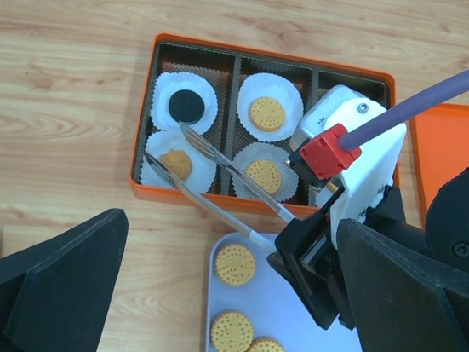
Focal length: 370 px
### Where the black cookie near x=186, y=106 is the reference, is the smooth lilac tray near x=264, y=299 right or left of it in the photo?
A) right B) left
A

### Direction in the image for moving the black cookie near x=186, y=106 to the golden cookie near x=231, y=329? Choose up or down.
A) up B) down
B

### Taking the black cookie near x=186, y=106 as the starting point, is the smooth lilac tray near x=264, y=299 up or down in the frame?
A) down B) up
A

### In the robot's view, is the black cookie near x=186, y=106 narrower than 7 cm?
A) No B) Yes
B

